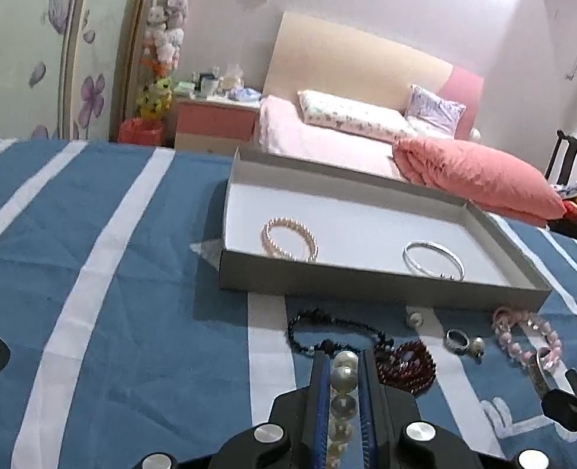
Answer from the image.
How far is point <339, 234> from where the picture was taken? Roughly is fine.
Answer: 36 centimeters.
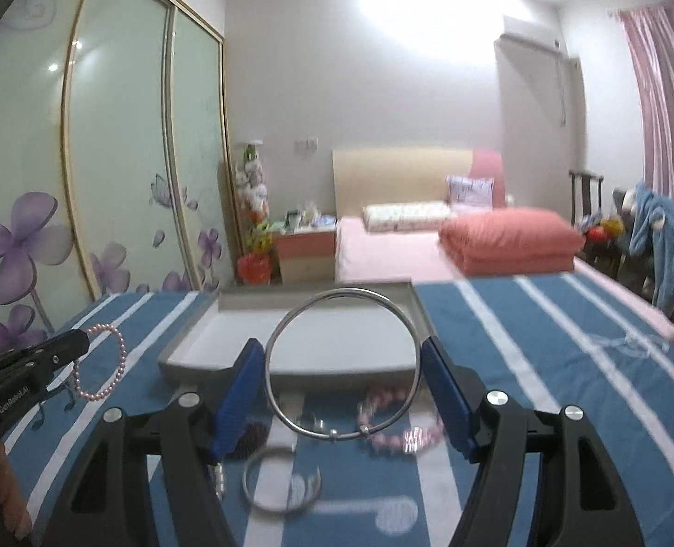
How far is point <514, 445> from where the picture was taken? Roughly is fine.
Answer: 5 centimeters.
